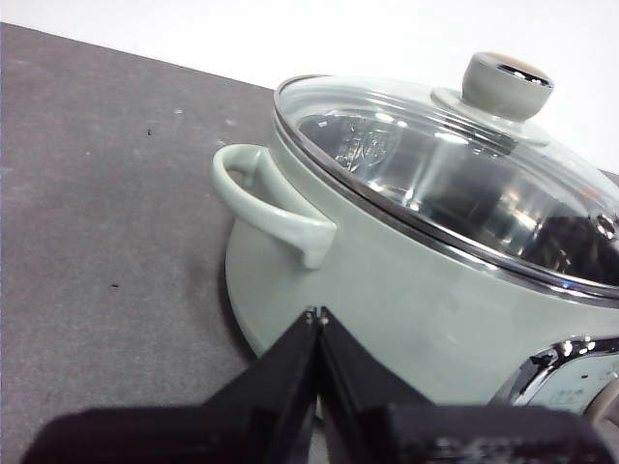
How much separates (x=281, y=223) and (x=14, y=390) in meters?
0.15

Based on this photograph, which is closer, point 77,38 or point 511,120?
point 511,120

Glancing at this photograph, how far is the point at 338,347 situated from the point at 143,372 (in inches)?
7.02

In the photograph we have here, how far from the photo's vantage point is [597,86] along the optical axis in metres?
0.81

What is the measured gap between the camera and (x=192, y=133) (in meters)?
0.50

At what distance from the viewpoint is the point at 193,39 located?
0.67 metres

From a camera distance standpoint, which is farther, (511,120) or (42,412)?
(511,120)

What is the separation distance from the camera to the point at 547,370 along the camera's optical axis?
196 mm

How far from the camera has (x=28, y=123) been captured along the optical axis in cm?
41.1

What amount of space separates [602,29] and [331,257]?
80.6 centimetres

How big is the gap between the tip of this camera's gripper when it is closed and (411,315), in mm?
71

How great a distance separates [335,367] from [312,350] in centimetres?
1.6

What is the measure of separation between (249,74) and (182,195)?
1.298 ft

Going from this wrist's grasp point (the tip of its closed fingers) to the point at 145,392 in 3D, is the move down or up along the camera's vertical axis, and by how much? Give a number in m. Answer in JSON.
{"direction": "down", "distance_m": 0.058}

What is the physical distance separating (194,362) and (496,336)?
165 millimetres

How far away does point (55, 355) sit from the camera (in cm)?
23.4

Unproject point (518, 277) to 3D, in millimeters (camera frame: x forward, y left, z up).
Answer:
(176, -81, -18)

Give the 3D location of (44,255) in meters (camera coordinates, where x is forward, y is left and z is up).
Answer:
(0.287, 0.177, -0.015)

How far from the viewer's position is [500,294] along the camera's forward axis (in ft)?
0.58

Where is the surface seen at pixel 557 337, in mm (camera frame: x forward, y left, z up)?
(189, -103, -45)

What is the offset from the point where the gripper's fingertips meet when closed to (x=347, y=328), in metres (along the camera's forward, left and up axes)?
(0.074, -0.015, -0.018)

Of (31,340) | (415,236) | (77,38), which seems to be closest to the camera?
(415,236)

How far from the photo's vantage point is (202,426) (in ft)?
0.18

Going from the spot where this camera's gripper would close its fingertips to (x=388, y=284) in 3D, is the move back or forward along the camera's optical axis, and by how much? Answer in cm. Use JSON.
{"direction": "forward", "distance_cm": 5.7}

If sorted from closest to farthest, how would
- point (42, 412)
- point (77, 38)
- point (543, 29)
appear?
point (42, 412), point (77, 38), point (543, 29)

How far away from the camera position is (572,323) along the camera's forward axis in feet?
0.61

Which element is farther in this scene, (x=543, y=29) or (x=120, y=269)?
(x=543, y=29)
